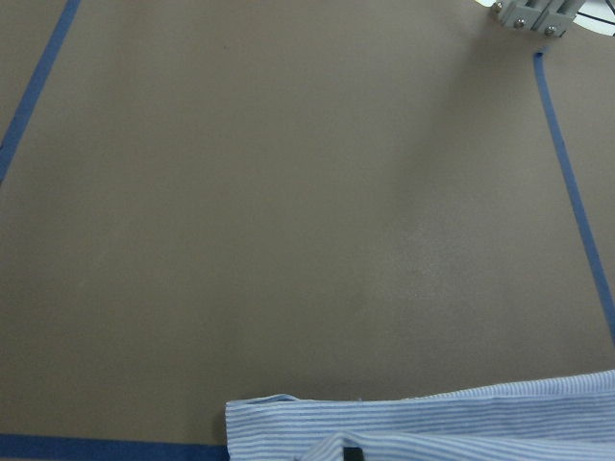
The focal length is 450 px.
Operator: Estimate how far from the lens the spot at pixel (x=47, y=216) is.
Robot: 26.0 centimeters
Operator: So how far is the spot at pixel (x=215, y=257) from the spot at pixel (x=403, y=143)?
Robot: 16.6 centimeters
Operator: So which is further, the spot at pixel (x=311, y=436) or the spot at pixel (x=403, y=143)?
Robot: The spot at pixel (x=403, y=143)
